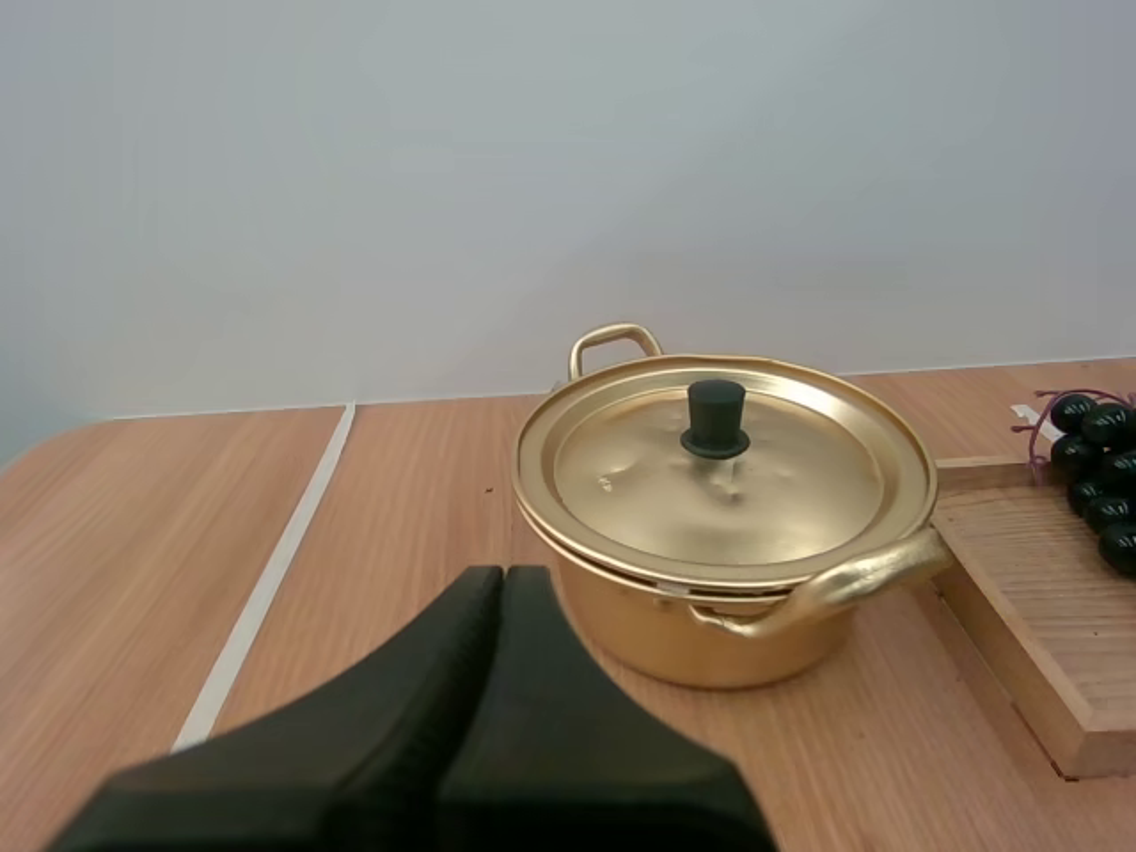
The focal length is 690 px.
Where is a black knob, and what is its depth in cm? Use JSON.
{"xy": [717, 418], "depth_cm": 27.1}
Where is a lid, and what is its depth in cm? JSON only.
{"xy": [797, 480], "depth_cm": 26.5}
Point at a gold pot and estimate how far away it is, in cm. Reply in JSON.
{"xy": [710, 623], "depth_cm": 22.9}
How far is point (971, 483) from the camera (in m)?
0.357
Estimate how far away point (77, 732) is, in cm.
26.9
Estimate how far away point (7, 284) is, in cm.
44.3
